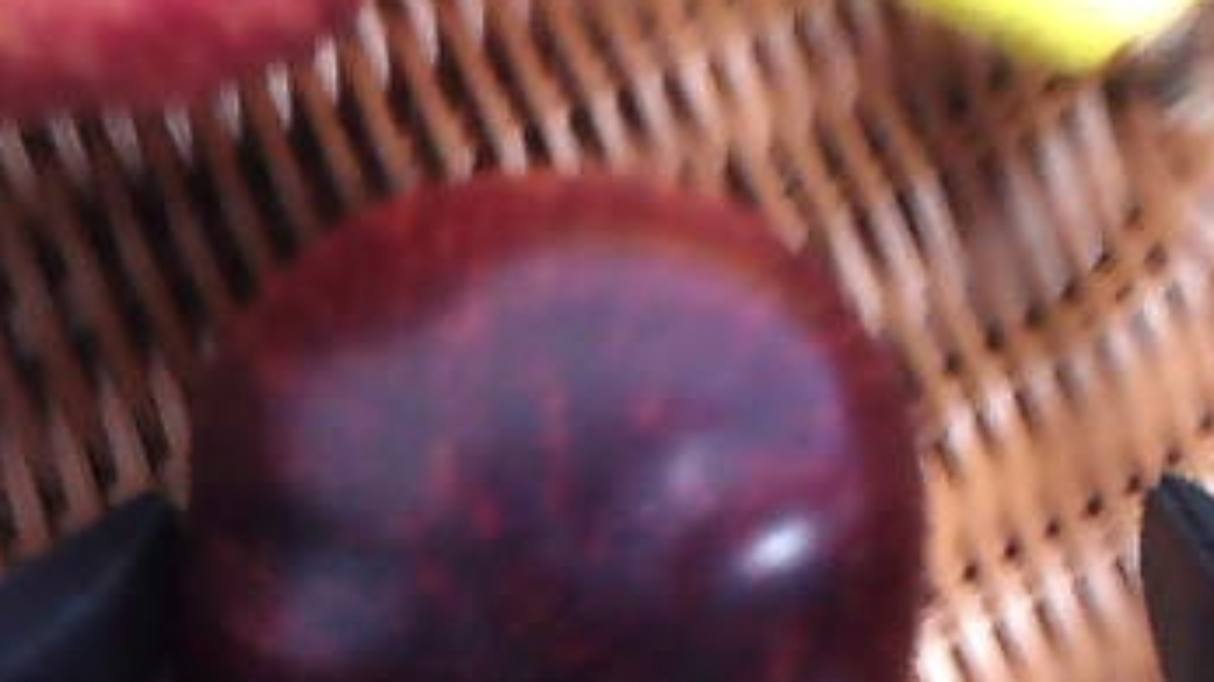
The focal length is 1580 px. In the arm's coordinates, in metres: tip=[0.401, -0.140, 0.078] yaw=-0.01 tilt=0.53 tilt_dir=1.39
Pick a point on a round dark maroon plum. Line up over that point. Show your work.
Round dark maroon plum: pixel (551, 557)
Where the gripper would land: (679, 531)
Offset right in the picture ≈ -0.010 m
Offset up in the picture ≈ 0.001 m
Picture right, in the arm's axes = (cos(yaw), sin(yaw)) = (cos(-0.01), sin(-0.01)) = (1.000, -0.010)
Picture up, in the arm's axes = (-sin(yaw), cos(yaw)) = (0.010, 1.000)
Move = offset right × picture right + offset up × picture up = -0.010 × (1.000, -0.010) + 0.001 × (0.010, 1.000) = (-0.010, 0.001) m
New position = tip + move = (0.401, -0.140) + (-0.010, 0.001) = (0.391, -0.139) m
Distance to move = √((-0.010)² + 0.001²) = 0.010 m
Lined up before moving (within 0.02 m)? 0.010 < 0.02, so yes
